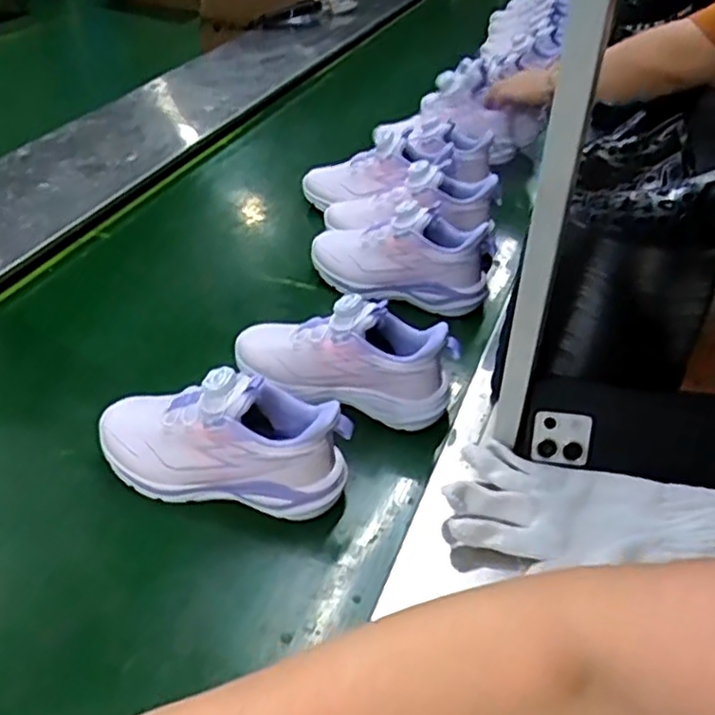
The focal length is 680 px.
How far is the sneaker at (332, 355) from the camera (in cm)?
65.5
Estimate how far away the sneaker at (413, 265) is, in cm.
81.3
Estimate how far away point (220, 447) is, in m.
0.530
